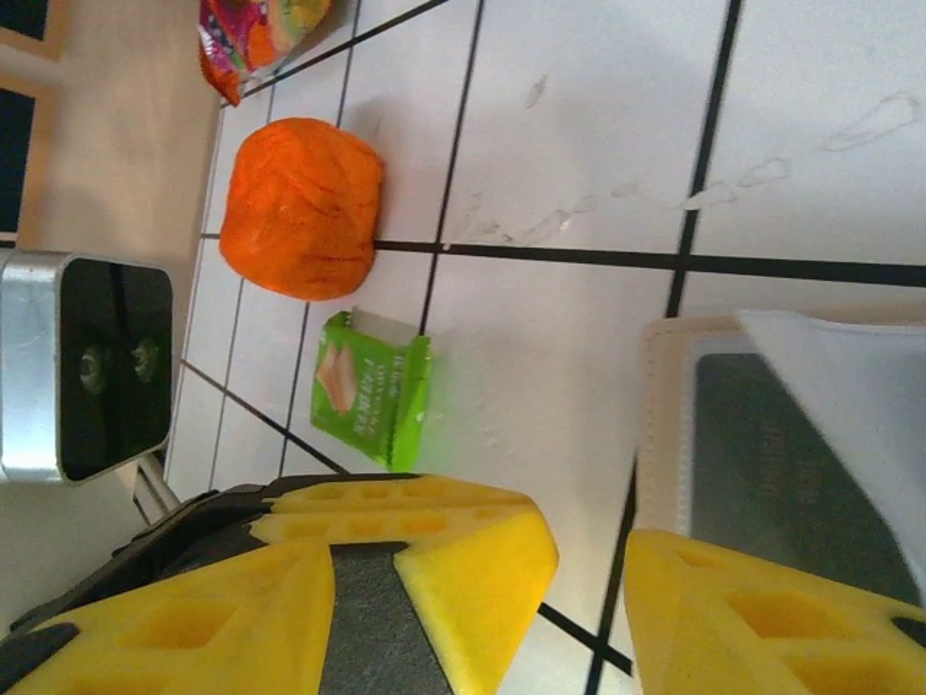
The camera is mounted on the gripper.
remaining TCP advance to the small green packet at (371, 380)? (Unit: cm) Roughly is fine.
12
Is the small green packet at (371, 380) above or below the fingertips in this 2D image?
above
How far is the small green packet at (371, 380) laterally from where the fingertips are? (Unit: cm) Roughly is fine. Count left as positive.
+4
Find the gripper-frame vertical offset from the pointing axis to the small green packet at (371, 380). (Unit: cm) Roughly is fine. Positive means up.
-3
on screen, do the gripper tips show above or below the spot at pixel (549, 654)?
above
